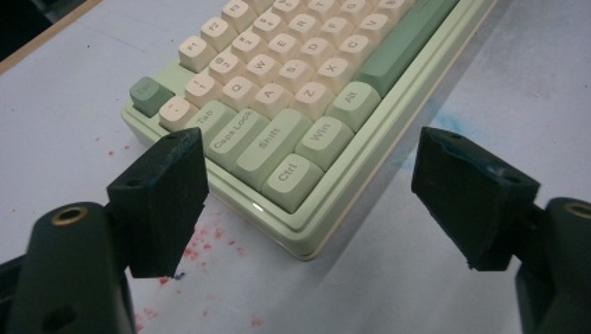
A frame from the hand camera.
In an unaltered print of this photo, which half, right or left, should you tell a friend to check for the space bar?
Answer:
right
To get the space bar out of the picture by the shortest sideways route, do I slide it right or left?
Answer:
right
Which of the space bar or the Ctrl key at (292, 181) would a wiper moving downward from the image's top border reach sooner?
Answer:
the space bar
